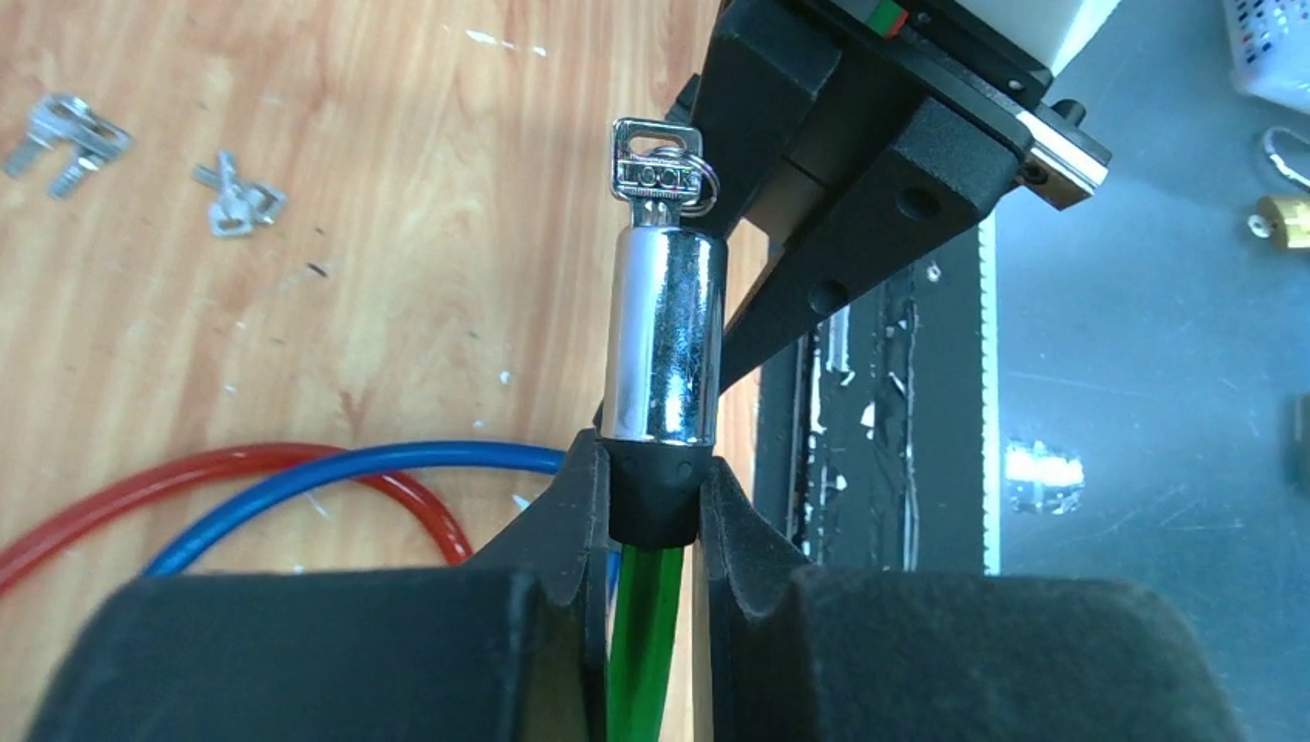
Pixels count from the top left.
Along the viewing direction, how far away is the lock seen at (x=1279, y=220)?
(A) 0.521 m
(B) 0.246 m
A
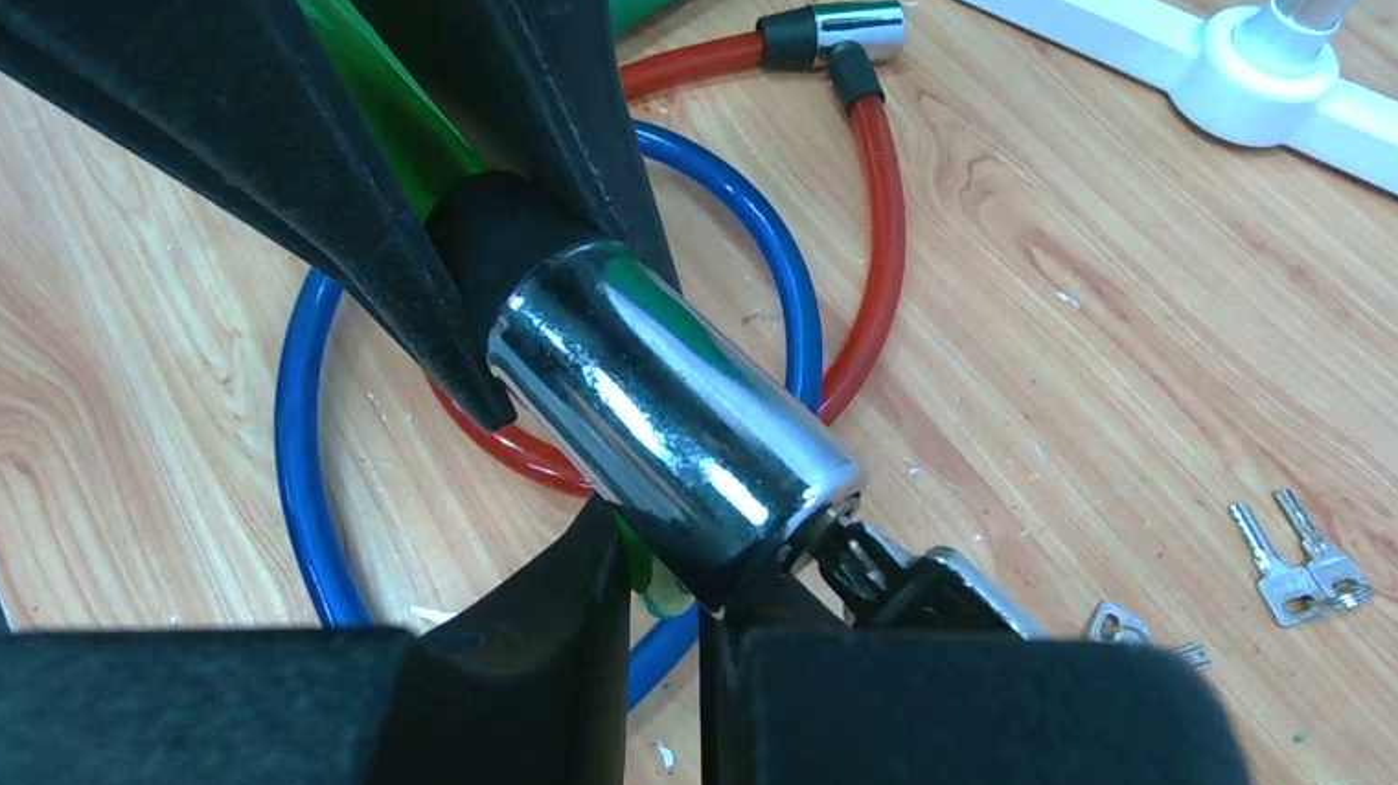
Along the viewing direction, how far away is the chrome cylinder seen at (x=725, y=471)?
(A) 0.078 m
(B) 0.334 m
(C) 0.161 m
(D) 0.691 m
A
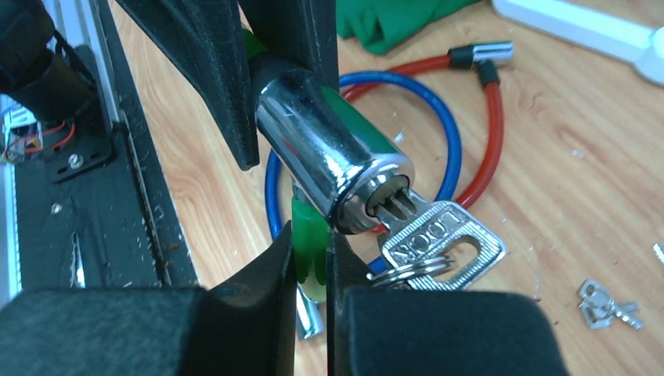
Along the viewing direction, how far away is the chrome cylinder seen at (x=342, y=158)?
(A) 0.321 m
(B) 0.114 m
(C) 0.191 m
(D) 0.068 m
D
